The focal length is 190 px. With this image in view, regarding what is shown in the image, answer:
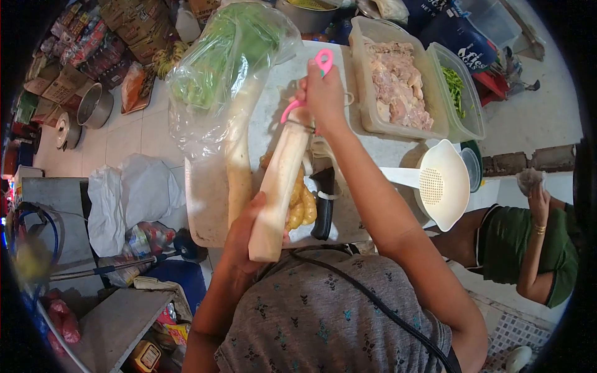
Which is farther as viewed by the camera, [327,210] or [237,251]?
[327,210]

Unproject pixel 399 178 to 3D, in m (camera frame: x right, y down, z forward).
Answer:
(0.185, -0.015, 0.310)

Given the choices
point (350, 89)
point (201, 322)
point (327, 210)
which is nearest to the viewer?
point (201, 322)

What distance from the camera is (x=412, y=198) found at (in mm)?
386

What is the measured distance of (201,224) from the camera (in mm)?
316

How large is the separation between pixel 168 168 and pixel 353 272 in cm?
111.3

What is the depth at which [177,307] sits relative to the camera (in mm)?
568

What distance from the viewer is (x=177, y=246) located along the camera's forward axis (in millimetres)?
899

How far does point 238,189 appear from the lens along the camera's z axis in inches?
11.48

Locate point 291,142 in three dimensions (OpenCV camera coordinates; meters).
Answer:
(-0.007, -0.062, 0.262)

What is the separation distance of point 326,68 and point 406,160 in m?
0.290

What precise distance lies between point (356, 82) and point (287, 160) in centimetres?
28.6

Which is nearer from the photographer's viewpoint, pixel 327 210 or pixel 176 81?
pixel 176 81

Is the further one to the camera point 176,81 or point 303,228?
point 303,228

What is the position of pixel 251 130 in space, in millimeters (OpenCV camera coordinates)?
(-85, -106, 344)

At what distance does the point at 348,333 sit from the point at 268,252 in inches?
4.68

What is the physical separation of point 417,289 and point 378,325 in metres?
0.070

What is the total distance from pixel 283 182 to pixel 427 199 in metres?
0.364

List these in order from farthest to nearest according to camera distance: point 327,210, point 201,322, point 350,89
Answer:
point 350,89
point 327,210
point 201,322

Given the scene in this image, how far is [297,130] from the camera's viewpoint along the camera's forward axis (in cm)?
27.1

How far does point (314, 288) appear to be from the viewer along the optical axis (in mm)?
179

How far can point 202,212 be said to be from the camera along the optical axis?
319 mm

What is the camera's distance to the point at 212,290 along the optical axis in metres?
0.218
